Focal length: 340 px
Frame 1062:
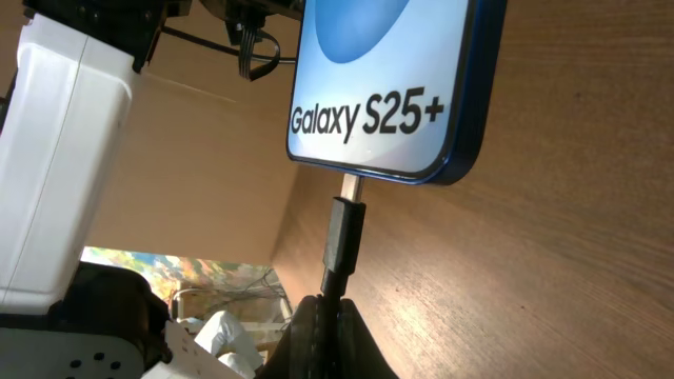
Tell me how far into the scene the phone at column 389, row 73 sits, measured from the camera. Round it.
7 cm
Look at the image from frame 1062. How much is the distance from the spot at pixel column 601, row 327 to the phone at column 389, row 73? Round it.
31 cm
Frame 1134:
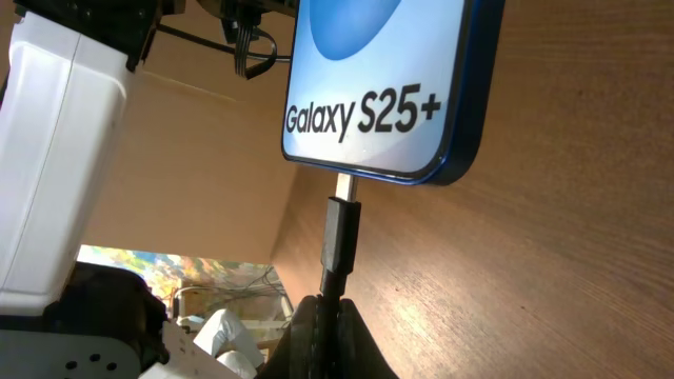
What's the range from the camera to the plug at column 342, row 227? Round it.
9 cm
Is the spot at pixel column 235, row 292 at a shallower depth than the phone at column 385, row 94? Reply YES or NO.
NO
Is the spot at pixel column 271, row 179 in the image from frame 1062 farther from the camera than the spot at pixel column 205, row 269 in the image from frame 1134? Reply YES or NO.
NO
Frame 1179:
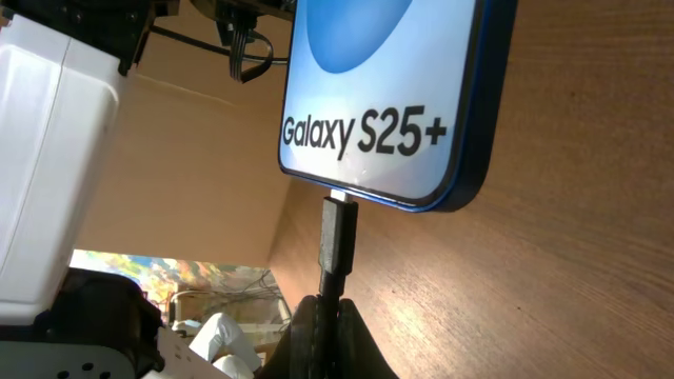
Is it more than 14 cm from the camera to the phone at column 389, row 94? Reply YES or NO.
NO
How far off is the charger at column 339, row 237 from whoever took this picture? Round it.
9 cm
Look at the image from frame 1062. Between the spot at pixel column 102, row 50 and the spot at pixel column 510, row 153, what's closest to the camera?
the spot at pixel column 102, row 50
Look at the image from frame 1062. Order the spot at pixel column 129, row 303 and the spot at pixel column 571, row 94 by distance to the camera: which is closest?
the spot at pixel column 129, row 303
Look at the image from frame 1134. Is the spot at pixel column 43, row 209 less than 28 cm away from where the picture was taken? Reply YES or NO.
YES
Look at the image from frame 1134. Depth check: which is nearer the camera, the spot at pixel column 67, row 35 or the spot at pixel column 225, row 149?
the spot at pixel column 67, row 35
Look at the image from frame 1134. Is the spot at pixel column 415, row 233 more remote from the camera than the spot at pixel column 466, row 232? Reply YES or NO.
YES
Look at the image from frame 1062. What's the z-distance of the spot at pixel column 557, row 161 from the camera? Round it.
32 cm
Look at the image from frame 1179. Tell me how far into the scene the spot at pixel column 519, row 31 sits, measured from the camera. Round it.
38 cm
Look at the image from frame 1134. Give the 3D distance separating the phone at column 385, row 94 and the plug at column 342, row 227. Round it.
3 cm
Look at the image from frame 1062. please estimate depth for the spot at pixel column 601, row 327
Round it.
27 cm
